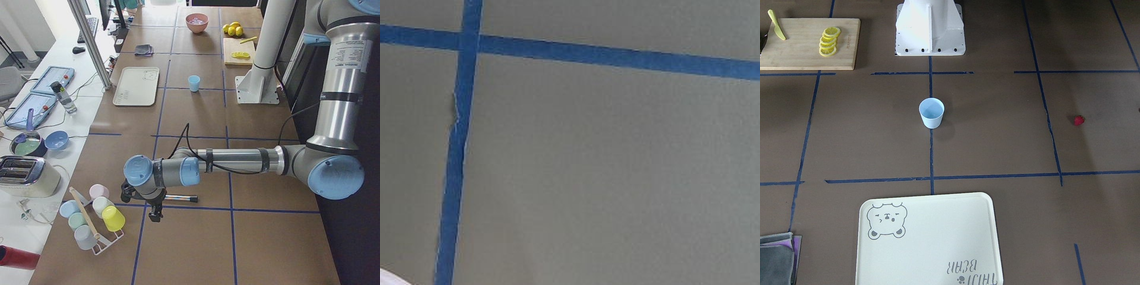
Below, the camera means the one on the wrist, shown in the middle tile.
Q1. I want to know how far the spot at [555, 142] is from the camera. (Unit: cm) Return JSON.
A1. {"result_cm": 31.1}

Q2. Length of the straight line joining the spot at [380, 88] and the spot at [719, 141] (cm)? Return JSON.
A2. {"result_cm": 18.6}

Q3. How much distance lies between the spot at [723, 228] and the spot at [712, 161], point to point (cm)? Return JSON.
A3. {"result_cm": 3.7}

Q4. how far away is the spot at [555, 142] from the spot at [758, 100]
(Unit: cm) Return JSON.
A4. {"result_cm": 11.1}

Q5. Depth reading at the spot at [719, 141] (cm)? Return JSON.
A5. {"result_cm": 31.7}

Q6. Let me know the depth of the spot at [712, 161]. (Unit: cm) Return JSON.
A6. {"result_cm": 31.8}

